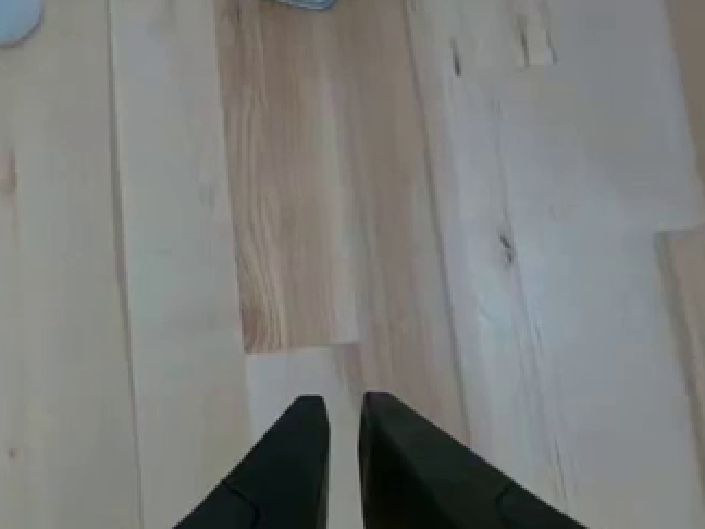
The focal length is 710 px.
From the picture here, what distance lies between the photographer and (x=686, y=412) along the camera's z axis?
0.843 ft

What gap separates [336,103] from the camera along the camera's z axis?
0.918 ft

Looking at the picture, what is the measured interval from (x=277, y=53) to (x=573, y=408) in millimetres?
175

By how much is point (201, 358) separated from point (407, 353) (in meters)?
0.077

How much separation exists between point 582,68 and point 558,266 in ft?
0.254

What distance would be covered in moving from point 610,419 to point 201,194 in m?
0.171

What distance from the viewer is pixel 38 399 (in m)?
0.256

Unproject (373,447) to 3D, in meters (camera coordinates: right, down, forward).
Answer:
(0.003, 0.025, 0.095)

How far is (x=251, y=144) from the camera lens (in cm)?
27.6

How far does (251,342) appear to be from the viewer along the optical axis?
261 millimetres

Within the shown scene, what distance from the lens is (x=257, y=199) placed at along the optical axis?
272 mm

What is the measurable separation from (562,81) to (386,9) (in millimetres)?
73

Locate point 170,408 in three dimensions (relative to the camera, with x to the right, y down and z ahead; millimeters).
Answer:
(-68, 54, 256)

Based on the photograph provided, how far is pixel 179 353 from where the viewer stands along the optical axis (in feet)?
0.852

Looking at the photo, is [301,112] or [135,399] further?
[301,112]

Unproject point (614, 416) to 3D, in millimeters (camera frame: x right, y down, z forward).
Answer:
(91, 54, 256)

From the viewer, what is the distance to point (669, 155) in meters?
0.276

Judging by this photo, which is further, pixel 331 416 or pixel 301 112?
pixel 301 112

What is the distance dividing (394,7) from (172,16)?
90 mm

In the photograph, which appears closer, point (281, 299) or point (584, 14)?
point (281, 299)

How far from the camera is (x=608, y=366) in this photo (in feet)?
0.852
